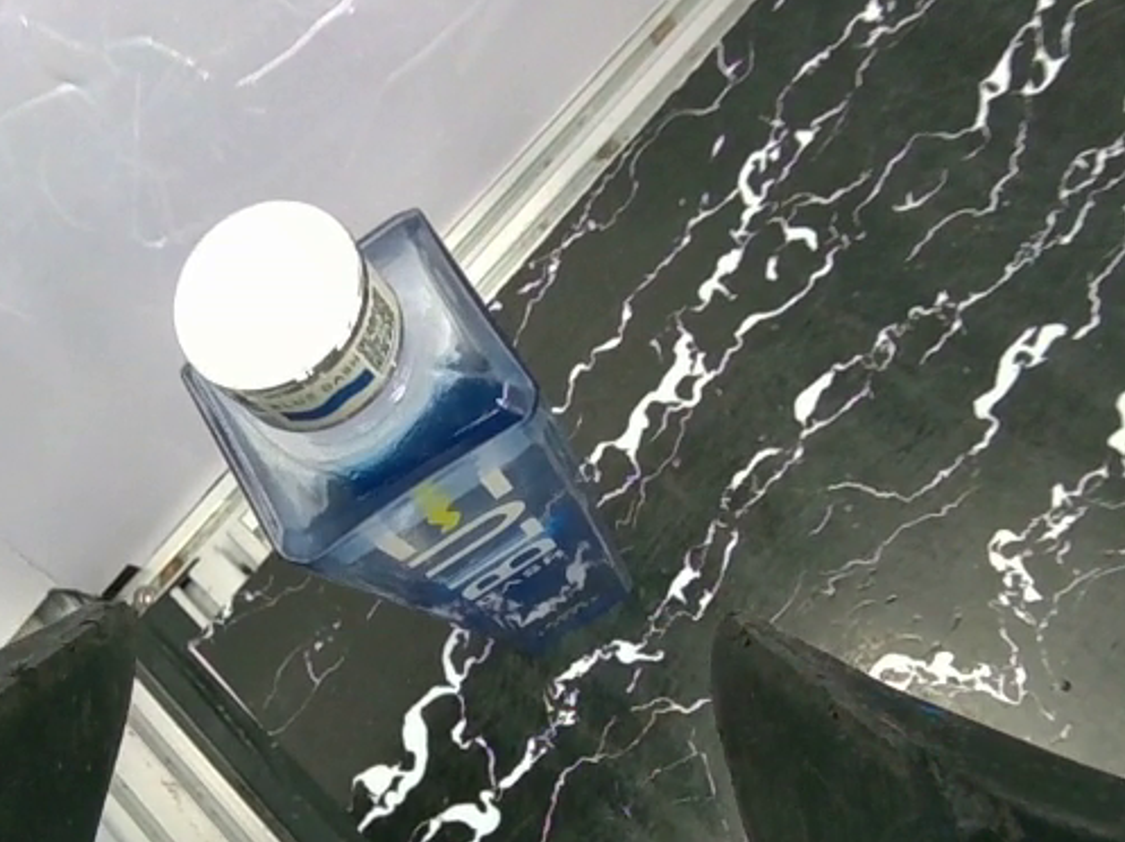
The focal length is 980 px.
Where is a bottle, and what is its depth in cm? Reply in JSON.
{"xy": [361, 388], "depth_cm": 16.2}
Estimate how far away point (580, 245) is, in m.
0.478
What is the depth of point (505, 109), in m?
0.496
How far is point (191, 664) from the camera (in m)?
0.489
